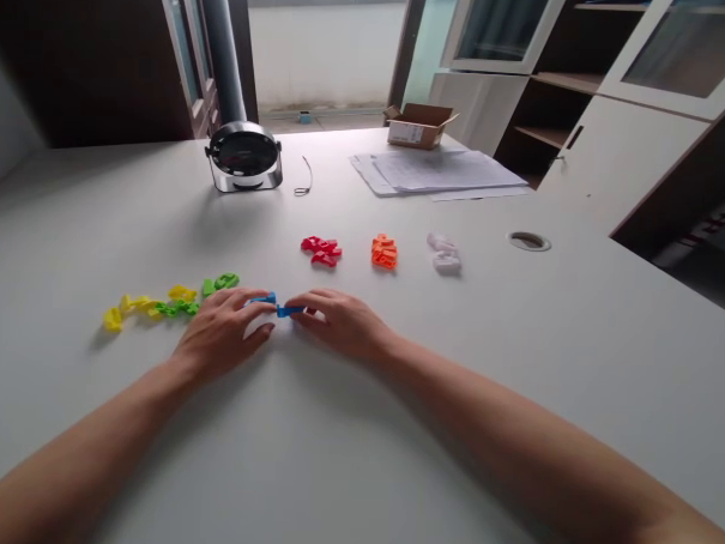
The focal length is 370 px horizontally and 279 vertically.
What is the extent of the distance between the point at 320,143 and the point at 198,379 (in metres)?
0.849

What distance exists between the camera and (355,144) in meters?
0.994

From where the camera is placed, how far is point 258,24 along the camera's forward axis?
2.098 m

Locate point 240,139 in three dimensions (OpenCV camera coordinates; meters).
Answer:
(-0.238, -0.345, 0.663)

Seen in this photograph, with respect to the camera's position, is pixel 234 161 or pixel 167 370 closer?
pixel 167 370

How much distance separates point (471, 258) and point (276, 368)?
38.1 cm

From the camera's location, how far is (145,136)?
0.926m

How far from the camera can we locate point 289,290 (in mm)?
564

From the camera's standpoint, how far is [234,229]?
65.8 cm

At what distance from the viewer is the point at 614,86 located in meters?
1.452

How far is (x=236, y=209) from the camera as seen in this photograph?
0.712 m

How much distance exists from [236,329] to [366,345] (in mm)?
149

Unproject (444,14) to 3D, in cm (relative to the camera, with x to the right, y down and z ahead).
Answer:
(40.8, -164.7, 166.1)

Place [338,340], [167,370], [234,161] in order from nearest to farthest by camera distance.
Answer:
[167,370]
[338,340]
[234,161]

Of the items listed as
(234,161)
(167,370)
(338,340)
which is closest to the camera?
(167,370)

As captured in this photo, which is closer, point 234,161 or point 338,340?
point 338,340

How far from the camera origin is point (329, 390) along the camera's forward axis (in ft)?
1.502

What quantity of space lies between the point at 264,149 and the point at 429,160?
1.439 feet

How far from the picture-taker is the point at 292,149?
36.92 inches

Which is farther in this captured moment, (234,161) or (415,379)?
(234,161)

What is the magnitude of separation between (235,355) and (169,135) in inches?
35.97

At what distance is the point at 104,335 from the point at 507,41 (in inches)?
90.02

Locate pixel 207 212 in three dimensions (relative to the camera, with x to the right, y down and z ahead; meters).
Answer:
(-0.311, -0.156, 0.696)
